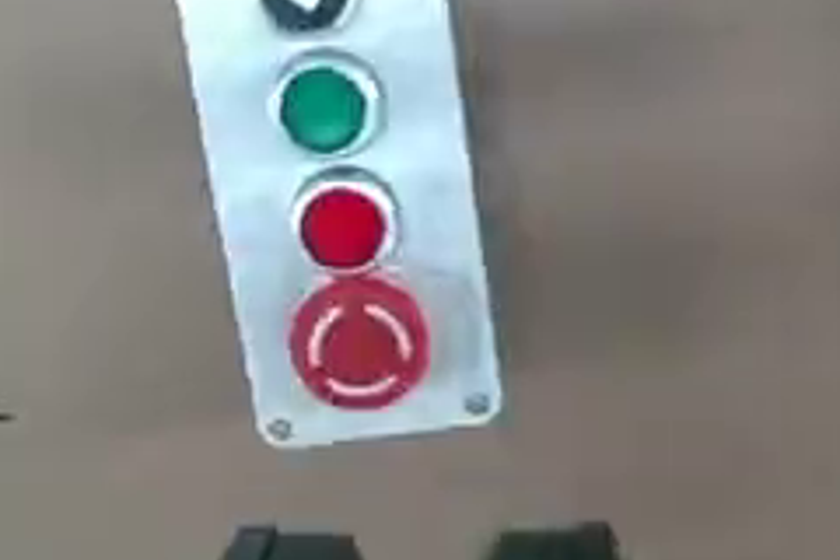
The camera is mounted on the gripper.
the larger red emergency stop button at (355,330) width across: 0.04 meters.
